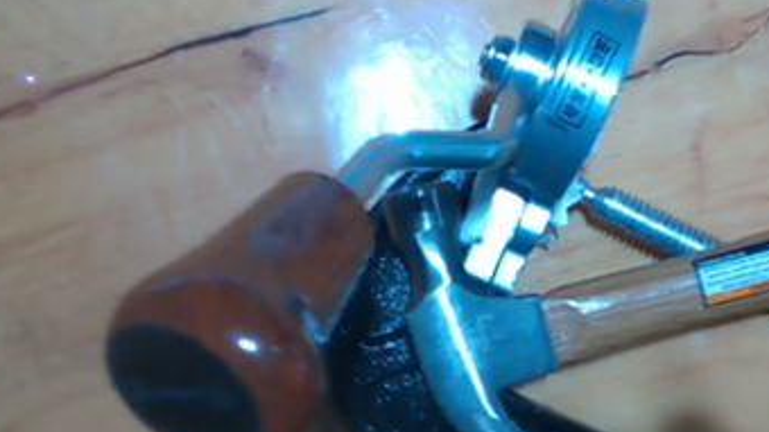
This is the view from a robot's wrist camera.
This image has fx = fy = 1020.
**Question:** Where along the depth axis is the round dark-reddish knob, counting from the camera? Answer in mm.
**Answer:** ~185 mm.

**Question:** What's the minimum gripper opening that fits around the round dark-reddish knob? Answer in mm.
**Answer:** ~41 mm.

